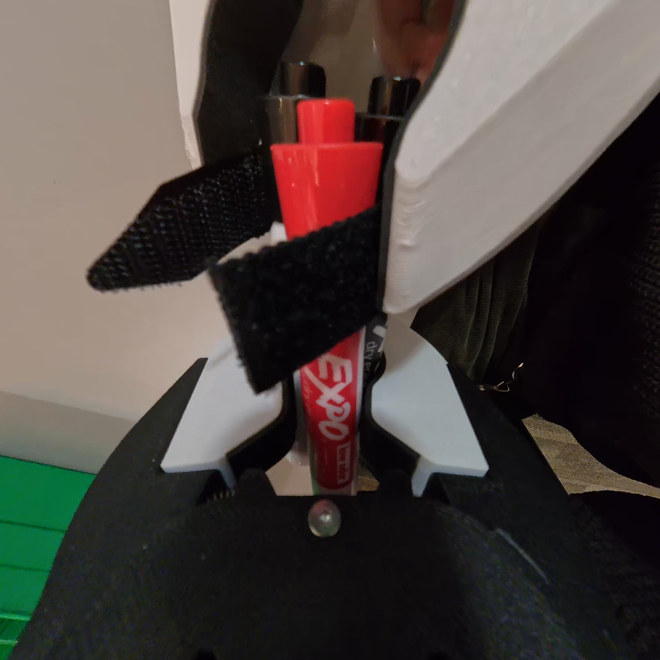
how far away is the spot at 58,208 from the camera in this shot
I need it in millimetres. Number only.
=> 152
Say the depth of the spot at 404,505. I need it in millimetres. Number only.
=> 52
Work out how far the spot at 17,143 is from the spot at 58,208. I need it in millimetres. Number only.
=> 30
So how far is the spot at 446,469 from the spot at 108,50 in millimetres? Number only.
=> 204
